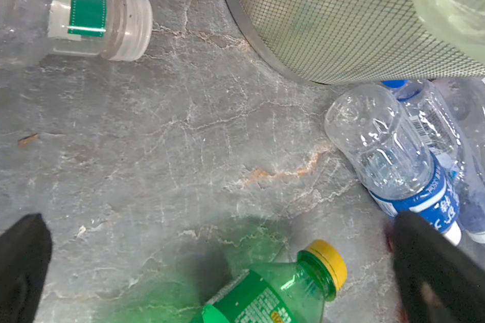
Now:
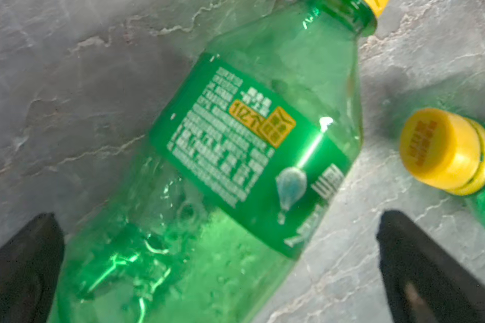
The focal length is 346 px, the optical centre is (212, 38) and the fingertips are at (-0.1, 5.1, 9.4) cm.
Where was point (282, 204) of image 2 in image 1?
out of view
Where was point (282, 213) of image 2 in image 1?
out of view
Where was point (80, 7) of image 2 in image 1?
[193, 209]
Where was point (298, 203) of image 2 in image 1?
out of view
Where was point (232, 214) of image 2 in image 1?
out of view
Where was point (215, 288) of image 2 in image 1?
out of view
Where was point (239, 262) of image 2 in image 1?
out of view
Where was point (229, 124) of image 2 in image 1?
out of view
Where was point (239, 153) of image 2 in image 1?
out of view
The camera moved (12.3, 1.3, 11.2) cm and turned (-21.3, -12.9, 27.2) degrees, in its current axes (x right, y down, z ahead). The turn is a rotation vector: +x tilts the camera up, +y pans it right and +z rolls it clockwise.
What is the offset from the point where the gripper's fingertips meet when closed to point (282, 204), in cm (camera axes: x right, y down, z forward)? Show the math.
Same point in image 1: out of view, so can't triangulate
Depth by eye ≈ 9.2 cm
Right of the camera ≈ 1.9 cm
Down from the camera ≈ 4.1 cm
Offset = (right, down, depth) - fingertips = (1.9, 4.1, 9.2) - (-0.1, 5.1, 9.4) = (2.0, -1.0, -0.2) cm
Between the fingers? yes
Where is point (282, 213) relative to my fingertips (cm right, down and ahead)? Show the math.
Same point in image 1: out of view, so can't triangulate
Depth by eye ≈ 9.2 cm
Right of the camera ≈ 1.8 cm
Down from the camera ≈ 4.3 cm
Offset = (right, down, depth) - fingertips = (1.8, 4.3, 9.2) - (-0.1, 5.1, 9.4) = (1.9, -0.8, -0.2) cm
Between the fingers? yes
